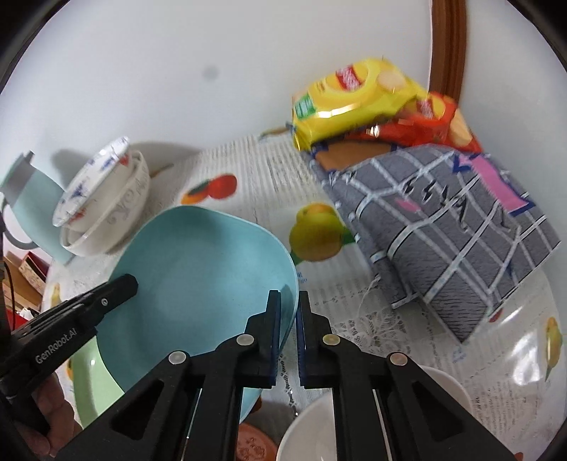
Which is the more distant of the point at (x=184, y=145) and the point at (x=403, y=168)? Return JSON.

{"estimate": "point at (x=184, y=145)"}

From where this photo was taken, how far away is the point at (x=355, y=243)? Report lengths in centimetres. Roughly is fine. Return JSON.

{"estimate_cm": 21}

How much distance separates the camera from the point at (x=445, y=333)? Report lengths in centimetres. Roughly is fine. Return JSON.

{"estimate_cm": 14}

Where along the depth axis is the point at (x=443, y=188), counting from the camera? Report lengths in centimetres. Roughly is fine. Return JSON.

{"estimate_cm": 17}

